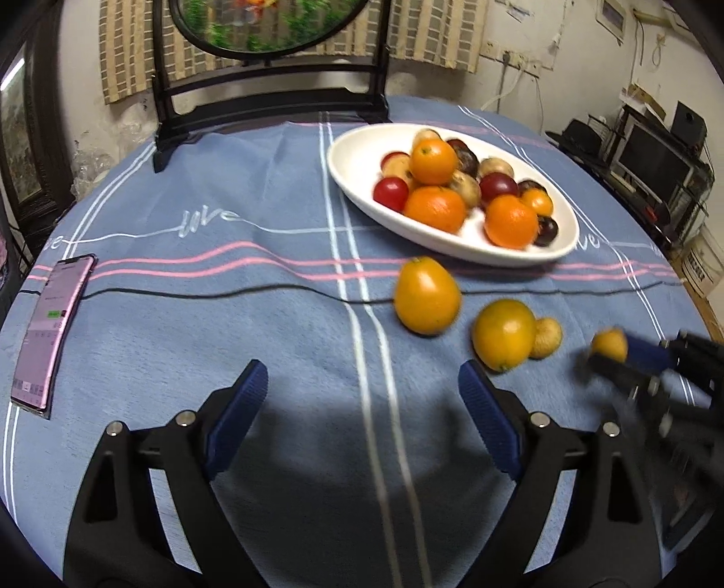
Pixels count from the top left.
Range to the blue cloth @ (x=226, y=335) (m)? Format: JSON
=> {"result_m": 0.144}
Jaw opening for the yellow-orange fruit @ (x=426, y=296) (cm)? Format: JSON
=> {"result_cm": 3.9}
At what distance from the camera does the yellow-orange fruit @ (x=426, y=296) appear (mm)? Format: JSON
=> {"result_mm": 138}
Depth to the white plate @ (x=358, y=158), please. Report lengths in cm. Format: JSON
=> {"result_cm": 26.4}
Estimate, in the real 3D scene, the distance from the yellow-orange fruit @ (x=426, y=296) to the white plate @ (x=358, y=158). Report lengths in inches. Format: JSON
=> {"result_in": 7.5}
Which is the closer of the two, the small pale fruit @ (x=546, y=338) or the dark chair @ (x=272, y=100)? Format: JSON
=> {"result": "small pale fruit"}
